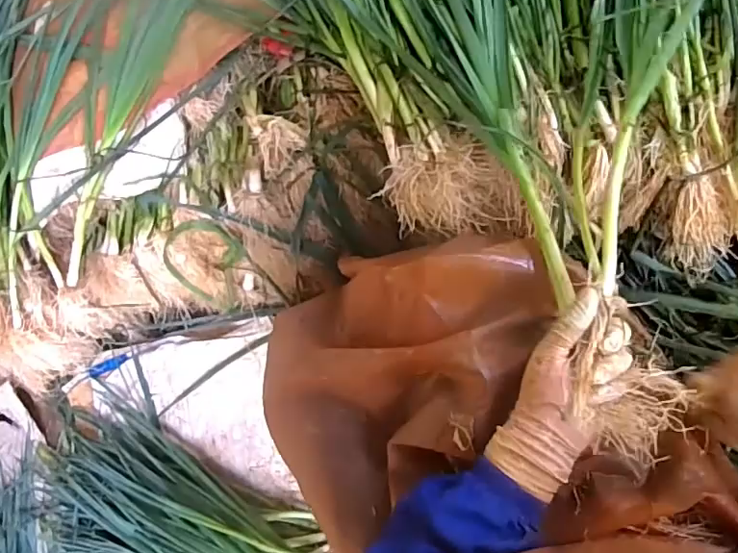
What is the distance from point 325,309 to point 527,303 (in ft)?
0.750

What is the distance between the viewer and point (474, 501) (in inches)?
15.49

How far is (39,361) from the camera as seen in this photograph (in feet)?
2.480

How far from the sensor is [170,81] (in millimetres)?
725

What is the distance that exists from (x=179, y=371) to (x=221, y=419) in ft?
0.388

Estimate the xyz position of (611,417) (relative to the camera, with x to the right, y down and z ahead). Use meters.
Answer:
(0.177, 0.103, 0.399)

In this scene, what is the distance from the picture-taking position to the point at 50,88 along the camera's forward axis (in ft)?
2.246

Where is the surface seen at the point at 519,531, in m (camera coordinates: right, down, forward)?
(0.102, 0.181, 0.382)

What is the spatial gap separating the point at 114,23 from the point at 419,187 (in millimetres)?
516

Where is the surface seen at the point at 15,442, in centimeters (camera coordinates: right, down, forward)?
(-90.7, 36.4, 124.1)

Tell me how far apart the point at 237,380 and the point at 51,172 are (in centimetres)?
45.7

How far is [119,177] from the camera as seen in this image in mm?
751

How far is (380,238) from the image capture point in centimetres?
72.4

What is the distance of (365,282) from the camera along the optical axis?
52.8 centimetres

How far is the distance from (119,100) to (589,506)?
2.389 feet

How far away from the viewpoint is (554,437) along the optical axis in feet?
1.305

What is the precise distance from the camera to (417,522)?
40.9 centimetres
